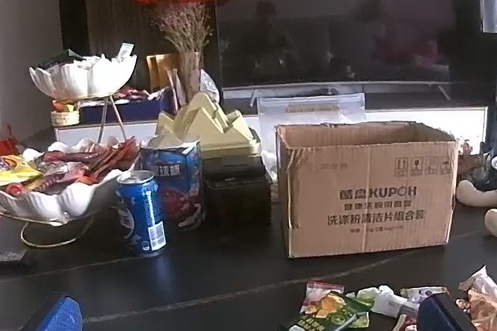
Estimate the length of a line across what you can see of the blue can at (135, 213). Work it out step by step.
True size ≈ 6.1 cm
Opposite edges: (118, 217), (161, 209)
Size in the image = √((161 − 118)² + (217 − 209)²) = 44 px
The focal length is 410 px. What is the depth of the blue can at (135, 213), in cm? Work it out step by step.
Distance from the camera = focal length × true size ÷ size in the image = 410 × 6.1 ÷ 44 = 56.8 cm
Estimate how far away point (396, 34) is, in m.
1.781
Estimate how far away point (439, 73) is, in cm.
184.0
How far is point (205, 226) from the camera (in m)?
0.643
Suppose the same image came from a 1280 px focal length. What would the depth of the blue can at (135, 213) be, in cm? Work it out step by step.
Distance from the camera = focal length × true size ÷ size in the image = 1280 × 6.1 ÷ 44 = 177.5 cm
